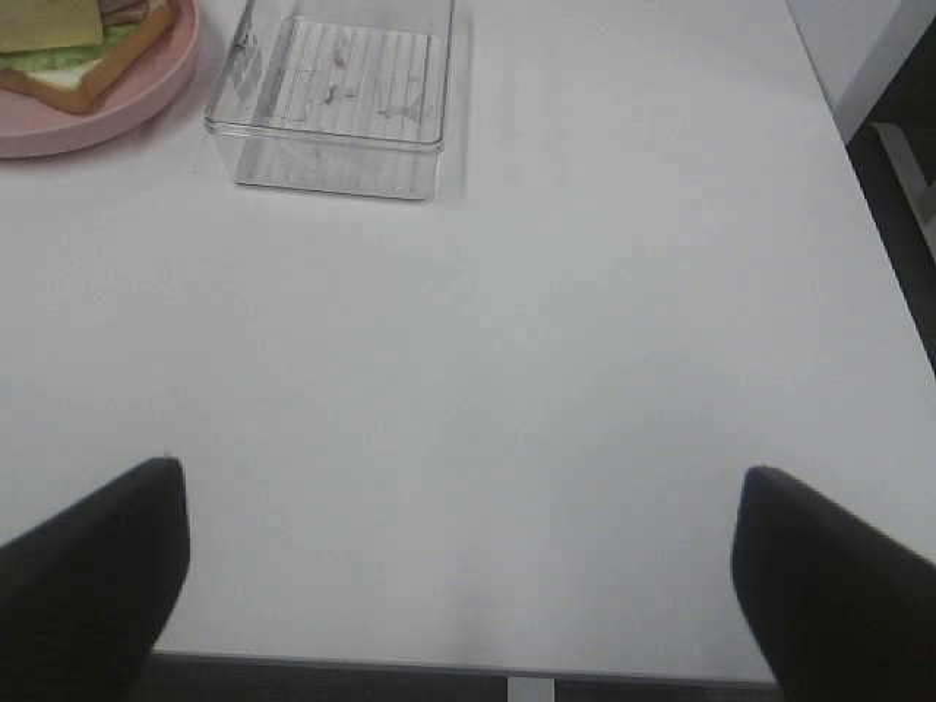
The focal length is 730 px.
In this picture, how far from the camera is the pink plate at (34, 127)? Use inches.

17.4 inches

Say whether the arm needs to shift left or right to align with the pink plate at (34, 127).

left

Report fingertip-to-bread at (69, 88) range. Use inches.

17.0 inches

need the TCP aimed at the pink plate at (34, 127), camera frame up or down?

up

